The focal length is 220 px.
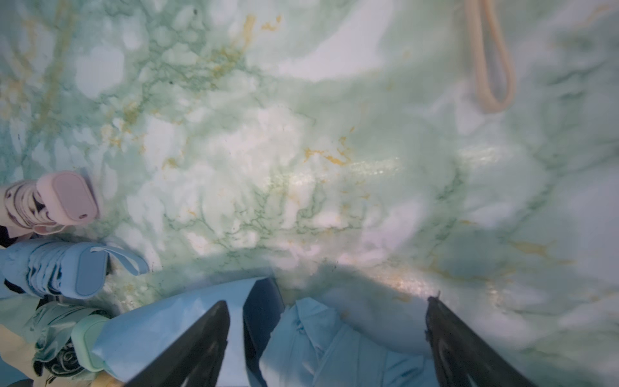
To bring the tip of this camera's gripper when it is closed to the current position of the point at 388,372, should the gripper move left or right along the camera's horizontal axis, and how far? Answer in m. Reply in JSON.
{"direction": "right", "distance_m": 0.029}

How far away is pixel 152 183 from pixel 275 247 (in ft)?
0.41

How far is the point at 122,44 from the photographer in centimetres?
16.9

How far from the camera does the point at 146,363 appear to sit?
14.7 cm

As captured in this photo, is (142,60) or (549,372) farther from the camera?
(142,60)

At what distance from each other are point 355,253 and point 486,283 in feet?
0.20

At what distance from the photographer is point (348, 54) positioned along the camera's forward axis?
4.25 inches

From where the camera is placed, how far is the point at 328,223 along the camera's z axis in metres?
0.13

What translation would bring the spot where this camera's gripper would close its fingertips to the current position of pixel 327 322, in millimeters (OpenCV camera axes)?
(2, 13, 16)

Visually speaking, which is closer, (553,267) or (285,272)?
(553,267)

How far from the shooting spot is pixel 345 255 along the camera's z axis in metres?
0.13

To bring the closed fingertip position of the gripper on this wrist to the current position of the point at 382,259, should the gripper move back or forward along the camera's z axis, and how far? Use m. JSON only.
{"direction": "forward", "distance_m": 0.023}

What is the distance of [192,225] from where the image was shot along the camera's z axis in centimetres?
17.1

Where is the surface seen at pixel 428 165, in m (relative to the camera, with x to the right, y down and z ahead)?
(0.050, -0.010, 0.103)

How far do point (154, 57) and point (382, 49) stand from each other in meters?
0.16

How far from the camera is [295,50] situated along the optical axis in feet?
0.39

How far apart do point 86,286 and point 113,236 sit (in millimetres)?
56

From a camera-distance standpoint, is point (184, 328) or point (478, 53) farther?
point (184, 328)

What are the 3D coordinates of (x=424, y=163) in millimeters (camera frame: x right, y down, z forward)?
(49, -12, 103)

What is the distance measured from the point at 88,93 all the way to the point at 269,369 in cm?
26.3

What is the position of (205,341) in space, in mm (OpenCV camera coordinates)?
(-47, 57, 87)

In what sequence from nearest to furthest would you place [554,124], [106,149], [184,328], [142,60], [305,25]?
[554,124] < [305,25] < [184,328] < [142,60] < [106,149]

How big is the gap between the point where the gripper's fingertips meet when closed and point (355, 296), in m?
0.04

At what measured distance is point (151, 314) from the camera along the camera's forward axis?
0.16m

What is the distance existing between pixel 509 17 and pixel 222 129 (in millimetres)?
154

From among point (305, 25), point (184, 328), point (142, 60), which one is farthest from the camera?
point (142, 60)

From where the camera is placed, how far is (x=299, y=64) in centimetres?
11.8
